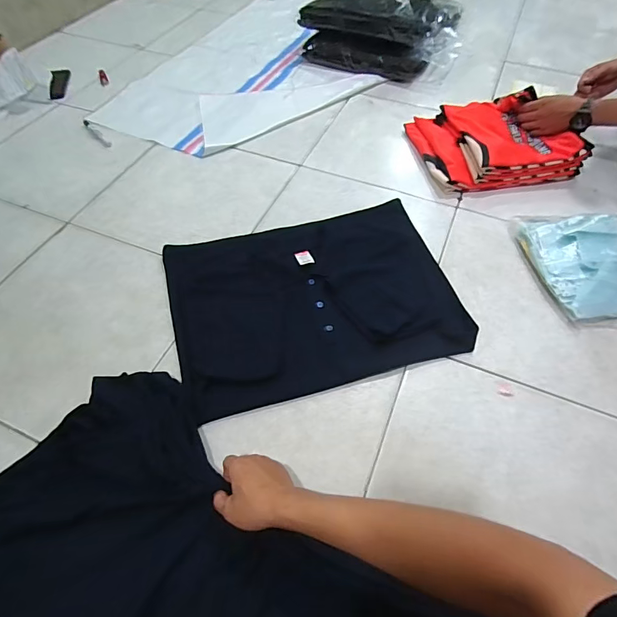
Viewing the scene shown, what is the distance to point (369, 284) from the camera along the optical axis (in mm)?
757

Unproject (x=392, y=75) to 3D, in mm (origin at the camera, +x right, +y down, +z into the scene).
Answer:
(248, -690, 1155)

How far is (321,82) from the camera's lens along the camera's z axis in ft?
3.763

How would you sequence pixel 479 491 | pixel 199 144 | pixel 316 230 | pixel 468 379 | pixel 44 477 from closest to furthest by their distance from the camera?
pixel 44 477 < pixel 479 491 < pixel 468 379 < pixel 316 230 < pixel 199 144

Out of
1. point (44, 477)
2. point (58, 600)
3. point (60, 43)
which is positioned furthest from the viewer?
point (60, 43)

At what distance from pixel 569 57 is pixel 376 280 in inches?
90.07

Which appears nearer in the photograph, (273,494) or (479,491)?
(273,494)

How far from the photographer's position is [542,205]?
872 millimetres

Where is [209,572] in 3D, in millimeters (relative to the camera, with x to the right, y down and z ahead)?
(-125, 333, 491)

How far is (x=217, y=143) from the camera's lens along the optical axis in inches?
39.48

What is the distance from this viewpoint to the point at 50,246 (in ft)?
2.733

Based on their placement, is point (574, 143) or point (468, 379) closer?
point (468, 379)

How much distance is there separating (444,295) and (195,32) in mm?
1336

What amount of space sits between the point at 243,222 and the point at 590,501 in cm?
77.4

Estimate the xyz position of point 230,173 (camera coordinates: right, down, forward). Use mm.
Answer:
(-191, -329, 950)

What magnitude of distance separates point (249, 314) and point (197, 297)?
10.7 centimetres

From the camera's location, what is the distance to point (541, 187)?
2.984 feet

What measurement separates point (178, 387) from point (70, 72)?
117.3 centimetres

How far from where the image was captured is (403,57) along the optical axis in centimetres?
114.0

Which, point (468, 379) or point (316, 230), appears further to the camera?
point (316, 230)

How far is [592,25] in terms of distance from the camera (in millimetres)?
1987

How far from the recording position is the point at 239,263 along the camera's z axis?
78.8 centimetres

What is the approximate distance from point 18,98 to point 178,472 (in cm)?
120.0
